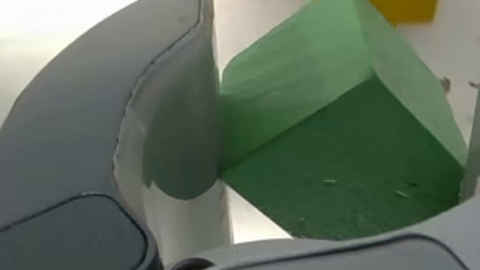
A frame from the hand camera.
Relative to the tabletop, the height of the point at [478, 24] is 0.000 meters.
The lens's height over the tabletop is 0.259 meters.
